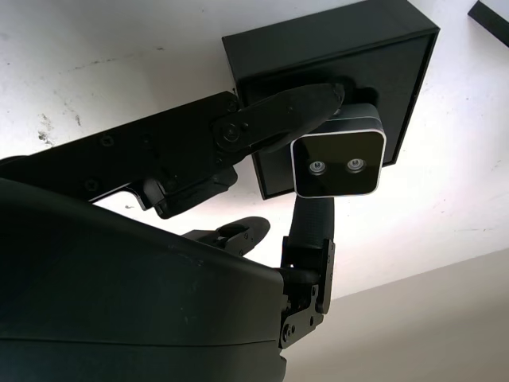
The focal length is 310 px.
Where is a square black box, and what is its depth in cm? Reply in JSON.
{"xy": [334, 63], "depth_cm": 12.2}
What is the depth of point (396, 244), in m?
0.423
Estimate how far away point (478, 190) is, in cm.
34.3
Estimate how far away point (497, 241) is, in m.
0.546
